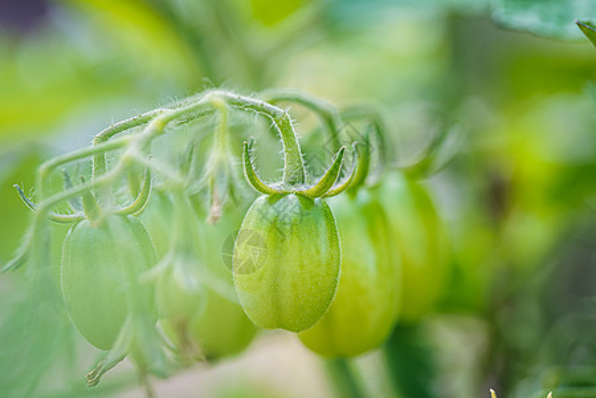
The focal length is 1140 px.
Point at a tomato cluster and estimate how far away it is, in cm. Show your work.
Pixel: (265, 260)
Endpoints: (19, 260), (444, 240)
Size in pixels = sqrt((444 - 19)^2 + (260 - 240)^2) = 425 px
True size: about 10.4 cm
Depth = focal length * true size / size in pixels = 1140 * 10.4 / 425 = 27.9 cm
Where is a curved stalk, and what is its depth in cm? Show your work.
Pixel: (313, 106)
Endpoints: (265, 90), (338, 125)
Size in pixels = sqrt((338 - 265)^2 + (125 - 90)^2) = 81 px
True size: about 2.2 cm
Depth = focal length * true size / size in pixels = 1140 * 2.2 / 81 = 31.0 cm
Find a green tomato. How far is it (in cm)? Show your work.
Pixel: (359, 283)
Endpoints: (348, 356), (371, 195)
Size in pixels = sqrt((371 - 348)^2 + (356 - 195)^2) = 163 px
True size: about 4.5 cm
Depth = focal length * true size / size in pixels = 1140 * 4.5 / 163 = 31.5 cm
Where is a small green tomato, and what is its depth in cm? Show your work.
Pixel: (286, 262)
Endpoints: (282, 328), (292, 194)
Size in pixels = sqrt((292 - 282)^2 + (328 - 194)^2) = 134 px
True size: about 3.3 cm
Depth = focal length * true size / size in pixels = 1140 * 3.3 / 134 = 28.1 cm
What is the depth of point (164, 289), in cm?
25.9
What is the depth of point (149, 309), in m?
0.26
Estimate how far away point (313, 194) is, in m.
0.28
